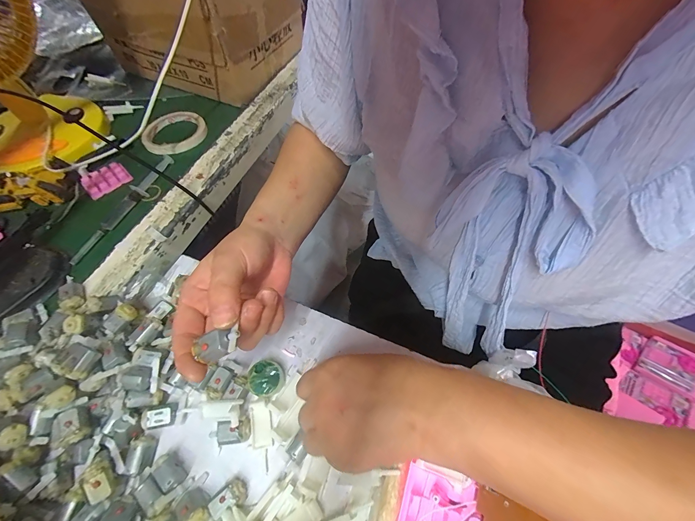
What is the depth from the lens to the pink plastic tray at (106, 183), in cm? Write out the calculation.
Edge pixels: (83, 188), (124, 167)
Actual size parallel to the image plane: about 6.8 cm
Size in the image = sqrt((124 - 83)^2 + (188 - 167)^2) = 46 px
Focal length: about 300 px
Depth = focal length * actual size / size in the image = 300 * 6.8 / 46 = 44.3 cm
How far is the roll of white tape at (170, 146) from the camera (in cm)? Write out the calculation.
Edge pixels: (142, 144), (206, 123)
Actual size parallel to the image plane: about 11.0 cm
Size in the image = sqrt((206 - 142)^2 + (144 - 123)^2) = 67 px
Depth = focal length * actual size / size in the image = 300 * 11.0 / 67 = 49.3 cm
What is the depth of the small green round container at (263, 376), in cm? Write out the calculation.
Edge pixels: (265, 359), (265, 397)
Actual size parallel to the image plane: about 3.8 cm
Size in the image = 397 - 359 = 38 px
Depth = focal length * actual size / size in the image = 300 * 3.8 / 38 = 30.0 cm
